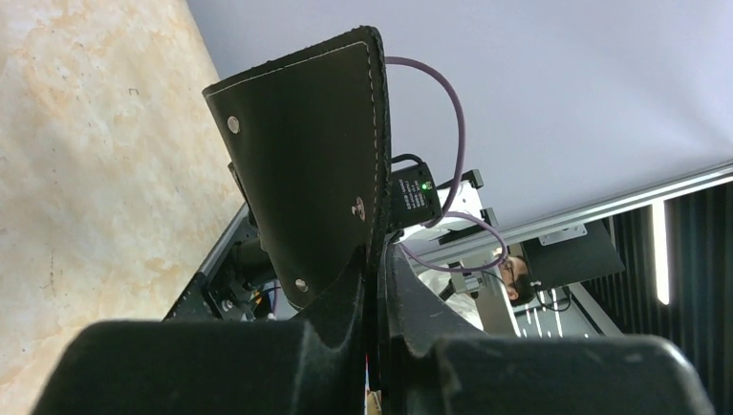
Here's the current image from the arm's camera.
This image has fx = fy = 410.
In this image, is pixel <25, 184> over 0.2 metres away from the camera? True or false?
true
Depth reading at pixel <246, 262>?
0.537 metres
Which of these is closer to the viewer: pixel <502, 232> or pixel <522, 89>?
pixel <522, 89>
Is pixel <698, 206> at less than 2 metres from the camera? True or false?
false
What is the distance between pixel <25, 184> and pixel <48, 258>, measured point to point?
0.054 metres
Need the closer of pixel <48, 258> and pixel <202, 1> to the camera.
pixel <48, 258>
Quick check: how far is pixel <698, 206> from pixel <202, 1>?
3.401 metres
